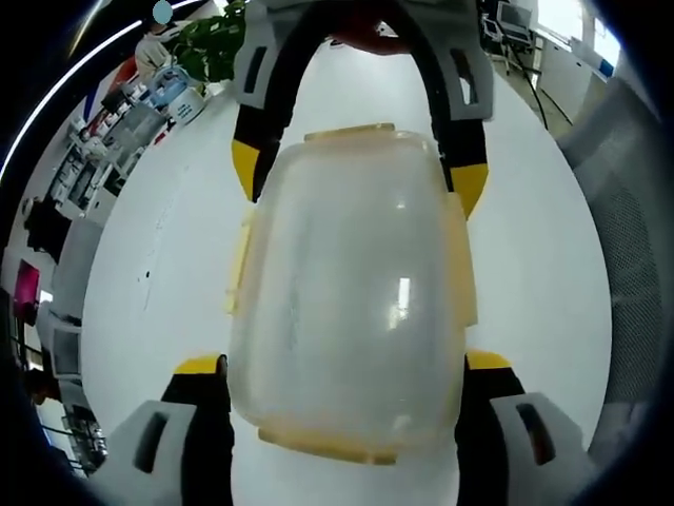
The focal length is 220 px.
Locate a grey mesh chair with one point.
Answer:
(632, 211)

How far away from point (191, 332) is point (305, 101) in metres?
0.364

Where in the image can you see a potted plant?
(211,47)

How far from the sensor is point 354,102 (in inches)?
10.47

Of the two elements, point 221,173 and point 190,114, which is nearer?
point 221,173

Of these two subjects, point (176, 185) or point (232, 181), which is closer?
point (232, 181)

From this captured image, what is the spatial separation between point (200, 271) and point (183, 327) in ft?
0.223

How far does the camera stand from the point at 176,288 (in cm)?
21.7

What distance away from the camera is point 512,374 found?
6.3 cm

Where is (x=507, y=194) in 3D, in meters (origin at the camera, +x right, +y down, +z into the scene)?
(0.156, -0.055, 0.162)

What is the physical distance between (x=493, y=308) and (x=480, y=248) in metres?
0.049

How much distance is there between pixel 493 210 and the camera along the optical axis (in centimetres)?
16.1

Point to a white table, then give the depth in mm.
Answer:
(158,285), 230 mm

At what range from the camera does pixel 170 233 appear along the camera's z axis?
0.261 m

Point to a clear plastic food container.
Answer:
(353, 295)

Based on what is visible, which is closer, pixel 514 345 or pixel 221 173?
pixel 514 345

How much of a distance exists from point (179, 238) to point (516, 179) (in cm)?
41.2

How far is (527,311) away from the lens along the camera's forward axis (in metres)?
0.123

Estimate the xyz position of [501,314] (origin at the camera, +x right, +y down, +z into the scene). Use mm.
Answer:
(119, 46, 129)

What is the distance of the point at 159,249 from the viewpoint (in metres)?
0.257

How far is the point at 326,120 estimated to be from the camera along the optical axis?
0.260 metres
